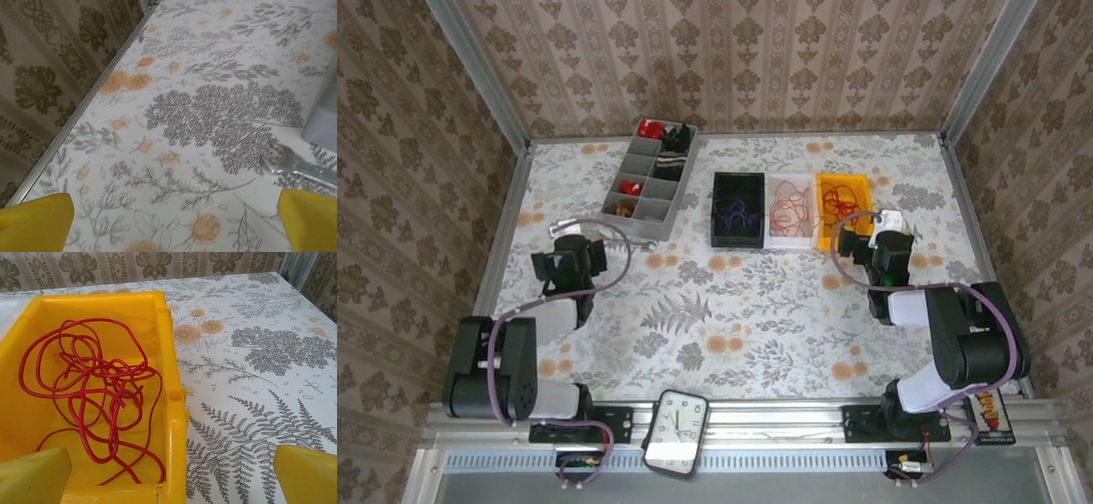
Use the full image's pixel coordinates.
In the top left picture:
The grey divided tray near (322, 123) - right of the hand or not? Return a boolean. True
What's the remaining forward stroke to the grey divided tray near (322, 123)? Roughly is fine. 6 cm
